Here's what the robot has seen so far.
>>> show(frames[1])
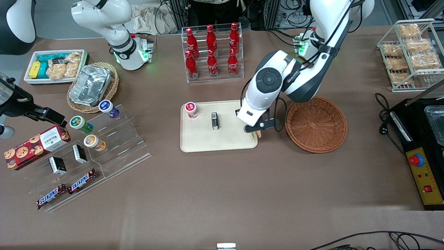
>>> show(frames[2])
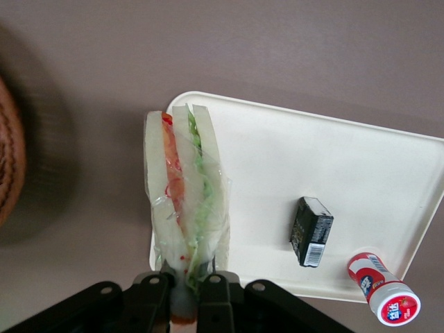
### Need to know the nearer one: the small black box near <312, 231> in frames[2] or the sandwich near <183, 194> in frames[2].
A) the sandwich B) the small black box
A

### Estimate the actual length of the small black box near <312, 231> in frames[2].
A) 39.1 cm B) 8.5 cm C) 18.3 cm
B

